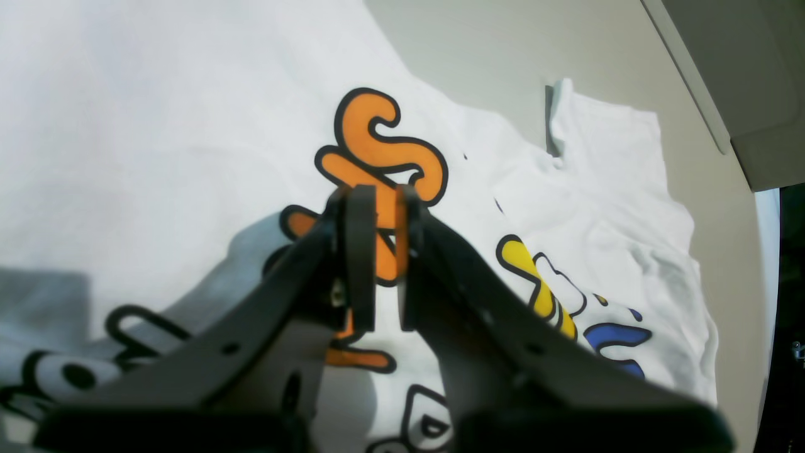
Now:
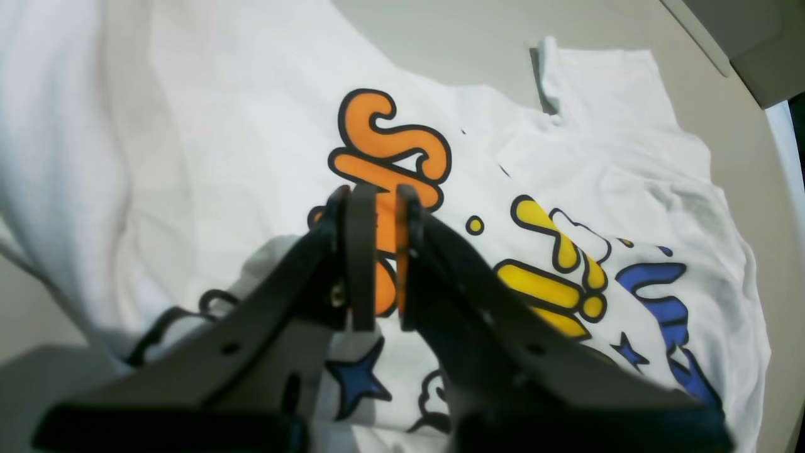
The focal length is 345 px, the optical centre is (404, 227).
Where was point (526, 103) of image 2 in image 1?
[532, 140]
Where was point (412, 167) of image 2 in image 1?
[405, 183]
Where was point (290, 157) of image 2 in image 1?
[274, 145]
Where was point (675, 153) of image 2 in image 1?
[664, 219]
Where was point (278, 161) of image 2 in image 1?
[260, 146]
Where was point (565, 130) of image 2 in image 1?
[564, 175]
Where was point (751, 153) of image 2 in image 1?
[732, 232]
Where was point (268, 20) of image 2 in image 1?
out of view
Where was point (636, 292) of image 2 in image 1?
[600, 350]
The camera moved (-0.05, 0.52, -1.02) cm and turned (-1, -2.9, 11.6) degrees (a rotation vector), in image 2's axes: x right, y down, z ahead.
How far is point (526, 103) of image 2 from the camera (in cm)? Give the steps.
Match in image 1: (532, 140)
Lens distortion: small
Corrected for the turn = (532, 140) rotated by (1, 2.9, -11.6) degrees = (531, 105)
Shift in x = 531 - 526 = 5 px, too small to triangulate
Estimated depth ~ 20.3 cm
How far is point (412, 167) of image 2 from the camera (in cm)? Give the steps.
Match in image 1: (405, 183)
Lens distortion: small
Corrected for the turn = (405, 183) rotated by (1, 2.9, -11.6) degrees = (413, 176)
Shift in y = 176 - 167 = 9 px, too small to triangulate
Estimated depth ~ 15.6 cm
